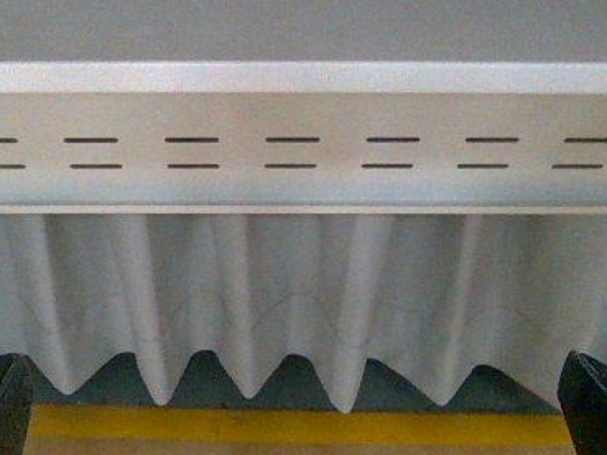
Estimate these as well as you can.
front-most of point (x=313, y=63), point (x=338, y=373)	point (x=313, y=63)
distance from point (x=313, y=63) to point (x=81, y=247) (centimetres)	43.8
Euclidean distance point (x=264, y=255) to point (x=250, y=271) (centimetres)	2.8
depth of point (x=264, y=255) (centimetres)	68.9
camera depth of point (x=81, y=247) (centimetres)	72.7
point (x=250, y=271) distance from viewpoint (centimetres)	67.0
point (x=88, y=344) distance to camera (centimetres)	77.7
point (x=122, y=330) z distance from camera (centimetres)	77.7
